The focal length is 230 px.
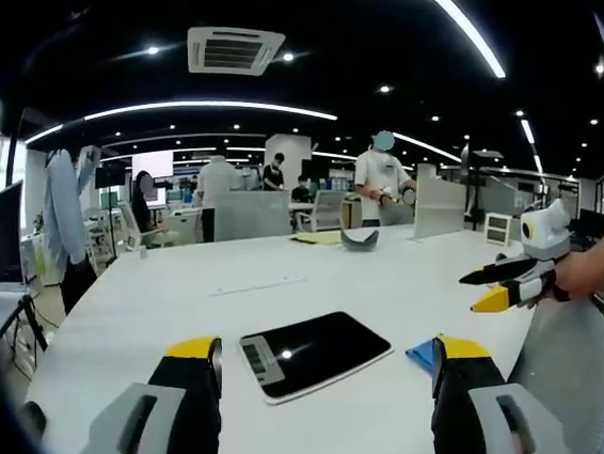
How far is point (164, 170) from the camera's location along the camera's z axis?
2.58 metres

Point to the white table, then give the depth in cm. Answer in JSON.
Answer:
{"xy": [286, 290], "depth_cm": 58.6}

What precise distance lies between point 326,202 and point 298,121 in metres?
3.73

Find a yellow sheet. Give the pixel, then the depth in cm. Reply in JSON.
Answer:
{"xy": [318, 240], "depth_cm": 111.8}

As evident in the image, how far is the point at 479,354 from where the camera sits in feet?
0.22

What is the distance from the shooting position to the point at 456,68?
202.5 centimetres

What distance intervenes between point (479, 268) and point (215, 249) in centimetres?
112.6

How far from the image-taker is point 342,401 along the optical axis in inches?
9.07

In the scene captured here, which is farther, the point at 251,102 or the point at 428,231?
the point at 251,102

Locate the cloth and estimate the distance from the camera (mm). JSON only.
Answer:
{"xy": [423, 355], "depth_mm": 281}

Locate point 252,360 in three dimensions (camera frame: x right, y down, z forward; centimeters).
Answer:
(-8.4, 21.0, 30.9)

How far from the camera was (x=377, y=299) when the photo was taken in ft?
1.69

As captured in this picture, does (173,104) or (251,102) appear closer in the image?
(173,104)

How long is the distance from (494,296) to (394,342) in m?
0.22

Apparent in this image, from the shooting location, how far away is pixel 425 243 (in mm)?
1091

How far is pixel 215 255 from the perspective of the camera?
2.890 ft

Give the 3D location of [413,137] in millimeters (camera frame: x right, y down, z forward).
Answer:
(2778, -2339, 4946)

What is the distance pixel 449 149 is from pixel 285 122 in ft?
14.90

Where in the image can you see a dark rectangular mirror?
(313, 354)

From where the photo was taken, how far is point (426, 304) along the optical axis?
0.47 m

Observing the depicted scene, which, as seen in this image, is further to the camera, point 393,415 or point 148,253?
point 148,253
